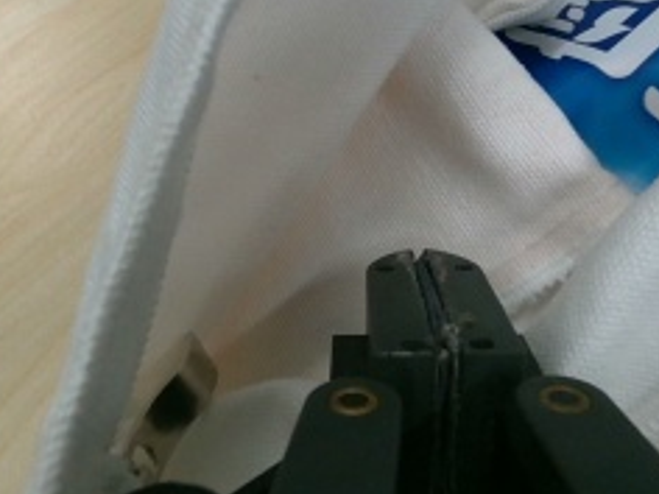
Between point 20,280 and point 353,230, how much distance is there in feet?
0.42

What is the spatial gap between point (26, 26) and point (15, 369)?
138 mm

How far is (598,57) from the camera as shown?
12.0cm

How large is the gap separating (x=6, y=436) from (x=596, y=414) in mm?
180

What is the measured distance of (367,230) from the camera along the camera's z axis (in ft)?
0.45

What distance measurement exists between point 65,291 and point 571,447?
180 millimetres

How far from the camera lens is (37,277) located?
0.677 ft

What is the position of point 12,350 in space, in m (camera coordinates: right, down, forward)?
(-0.100, 0.033, 0.198)

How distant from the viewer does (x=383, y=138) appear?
133 millimetres

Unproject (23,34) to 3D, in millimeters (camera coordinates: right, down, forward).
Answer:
(-120, -83, 247)

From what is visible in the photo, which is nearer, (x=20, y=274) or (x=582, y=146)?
(x=582, y=146)

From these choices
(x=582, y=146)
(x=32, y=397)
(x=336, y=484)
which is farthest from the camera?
(x=32, y=397)

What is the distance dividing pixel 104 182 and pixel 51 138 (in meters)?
0.03

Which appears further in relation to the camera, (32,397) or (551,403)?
(32,397)

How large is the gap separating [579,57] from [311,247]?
7.2 cm

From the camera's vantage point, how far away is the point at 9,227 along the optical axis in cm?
21.5

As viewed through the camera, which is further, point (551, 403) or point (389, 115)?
point (389, 115)

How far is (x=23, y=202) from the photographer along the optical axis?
0.717ft

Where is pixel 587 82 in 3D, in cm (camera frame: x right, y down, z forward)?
(5.2, -3.3, 11.9)

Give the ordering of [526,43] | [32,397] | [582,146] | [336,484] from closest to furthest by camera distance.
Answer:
[336,484]
[582,146]
[526,43]
[32,397]

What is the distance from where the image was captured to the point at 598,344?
9.1cm

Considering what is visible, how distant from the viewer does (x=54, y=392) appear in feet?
0.63

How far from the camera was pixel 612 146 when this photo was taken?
0.12 metres
